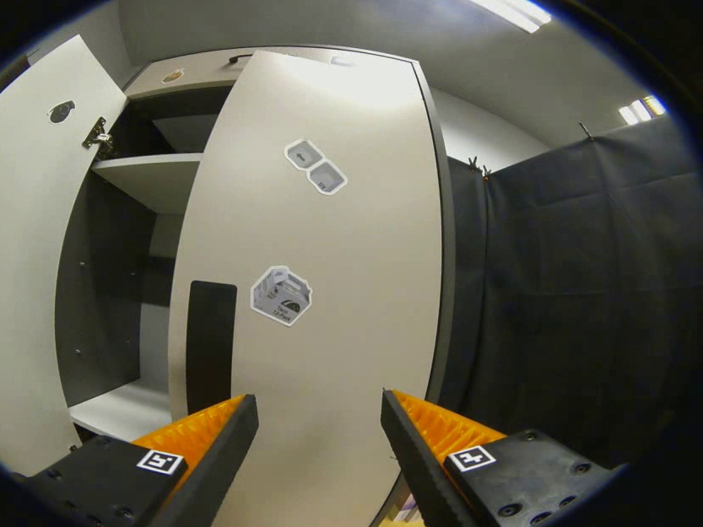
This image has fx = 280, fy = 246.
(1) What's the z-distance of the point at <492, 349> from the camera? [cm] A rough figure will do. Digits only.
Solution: 95
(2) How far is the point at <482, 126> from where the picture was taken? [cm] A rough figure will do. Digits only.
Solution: 142
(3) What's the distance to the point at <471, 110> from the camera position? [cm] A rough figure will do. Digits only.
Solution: 146
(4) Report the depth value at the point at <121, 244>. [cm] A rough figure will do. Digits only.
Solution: 36
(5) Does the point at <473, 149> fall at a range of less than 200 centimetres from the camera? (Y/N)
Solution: Y
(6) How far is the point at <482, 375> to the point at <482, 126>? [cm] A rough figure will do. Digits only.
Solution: 166
